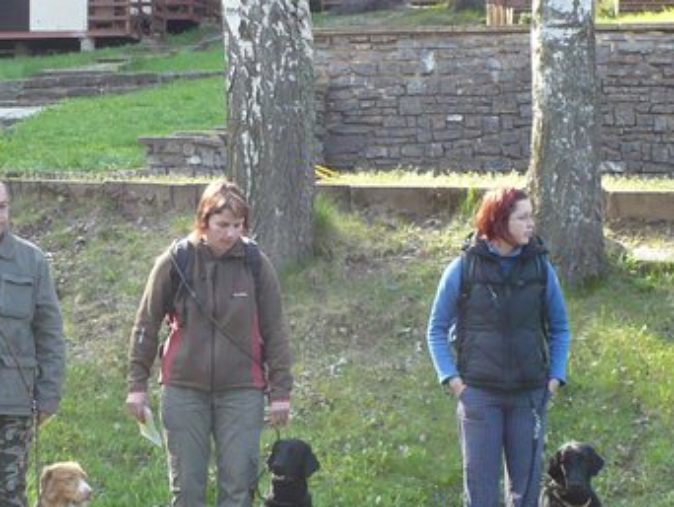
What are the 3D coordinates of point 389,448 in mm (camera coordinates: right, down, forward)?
(301, 1124, 22650)

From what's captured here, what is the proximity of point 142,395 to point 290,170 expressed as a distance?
8602 mm

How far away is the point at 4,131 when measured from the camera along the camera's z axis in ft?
159

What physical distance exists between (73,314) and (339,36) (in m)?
18.4

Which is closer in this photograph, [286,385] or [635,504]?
[286,385]

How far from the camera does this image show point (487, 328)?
677 inches

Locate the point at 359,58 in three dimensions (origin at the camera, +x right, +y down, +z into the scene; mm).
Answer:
(252, -2167, 43782)

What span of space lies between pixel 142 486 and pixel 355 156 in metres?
21.8

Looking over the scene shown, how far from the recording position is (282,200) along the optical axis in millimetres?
25631

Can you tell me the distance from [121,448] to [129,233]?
5.12 m

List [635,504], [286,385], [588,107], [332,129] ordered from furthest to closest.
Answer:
[332,129], [588,107], [635,504], [286,385]

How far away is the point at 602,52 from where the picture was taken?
42280mm

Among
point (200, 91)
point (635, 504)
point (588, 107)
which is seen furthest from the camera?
point (200, 91)

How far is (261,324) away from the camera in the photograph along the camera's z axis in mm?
17097

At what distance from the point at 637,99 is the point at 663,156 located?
74 cm

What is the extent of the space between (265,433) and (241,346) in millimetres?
6038

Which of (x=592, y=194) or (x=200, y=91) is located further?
(x=200, y=91)

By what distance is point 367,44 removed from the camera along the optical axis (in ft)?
144

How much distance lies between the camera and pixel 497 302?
1718 cm

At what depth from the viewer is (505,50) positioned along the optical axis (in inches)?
1695

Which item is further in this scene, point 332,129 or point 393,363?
point 332,129

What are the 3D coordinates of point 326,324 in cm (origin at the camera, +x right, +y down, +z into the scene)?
(-7, 46, 2528)

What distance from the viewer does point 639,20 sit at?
45.7 metres
